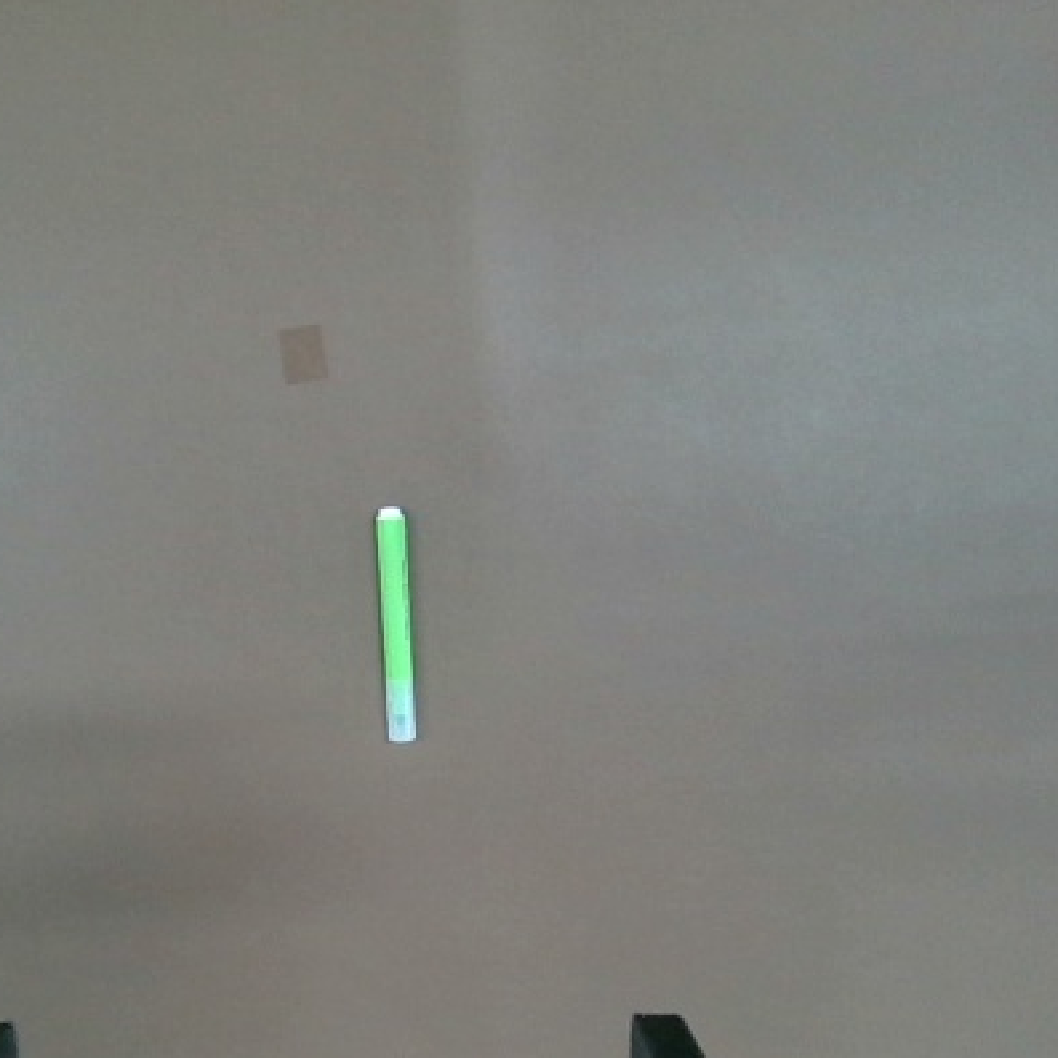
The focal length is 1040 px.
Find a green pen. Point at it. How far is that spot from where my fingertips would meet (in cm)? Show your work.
Where the fingertips would meet: at (329, 1036), depth: about 16.4 cm
Green pen: at (393, 627), depth: about 58.7 cm
Ahead = object depth - fingertip depth = 58.7 - 16.4 = 42.3 cm
Right of the fingertips: about 0.9 cm
Down from the fingertips: about -7.3 cm
Straight-line distance = sqrt(ahead^2 + right^2 + down^2) = sqrt(42.3^2 + 0.9^2 + (-7.3)^2) = 42.9 cm
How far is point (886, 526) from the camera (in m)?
0.577
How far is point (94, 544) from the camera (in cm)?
58.9
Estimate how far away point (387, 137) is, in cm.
55.8
